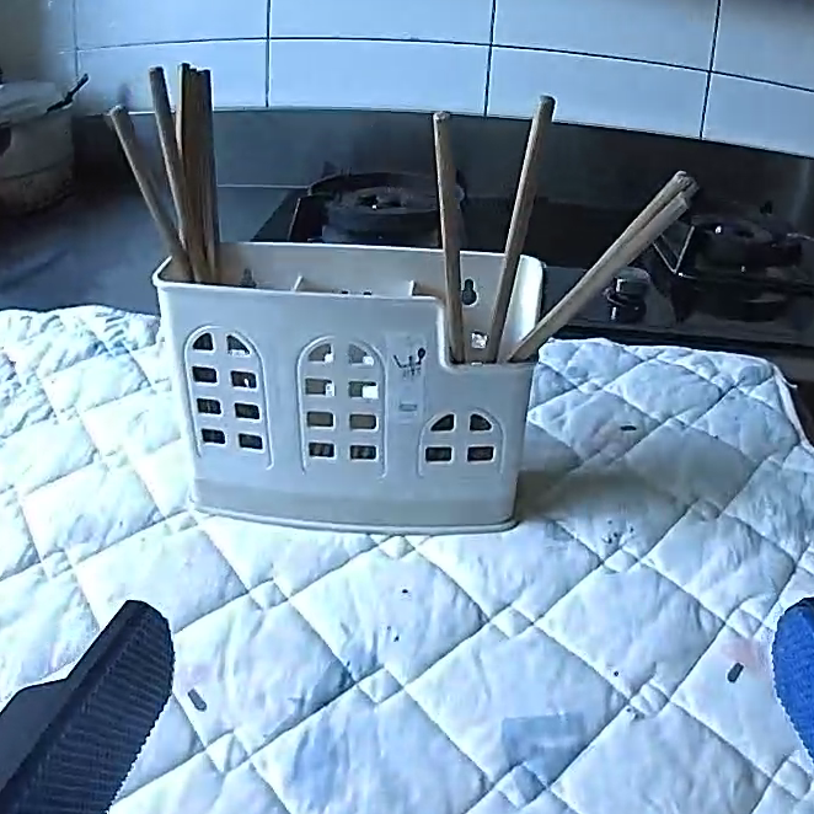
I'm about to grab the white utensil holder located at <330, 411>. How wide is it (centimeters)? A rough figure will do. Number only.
18

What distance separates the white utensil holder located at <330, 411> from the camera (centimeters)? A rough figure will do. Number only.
38

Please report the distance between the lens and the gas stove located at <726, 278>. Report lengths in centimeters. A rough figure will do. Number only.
84

